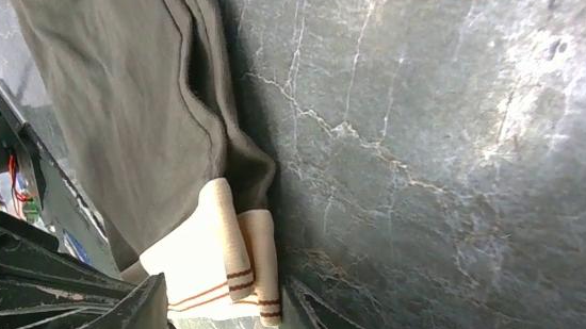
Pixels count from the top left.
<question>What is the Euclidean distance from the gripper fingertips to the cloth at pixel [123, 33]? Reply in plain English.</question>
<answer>Distance from the claw tips to the cloth is estimated at 9.9 centimetres.</answer>
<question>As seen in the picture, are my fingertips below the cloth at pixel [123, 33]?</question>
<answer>Yes.</answer>
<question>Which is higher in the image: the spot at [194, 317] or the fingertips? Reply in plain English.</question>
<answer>In the image, the fingertips appear higher than the spot at [194, 317].</answer>
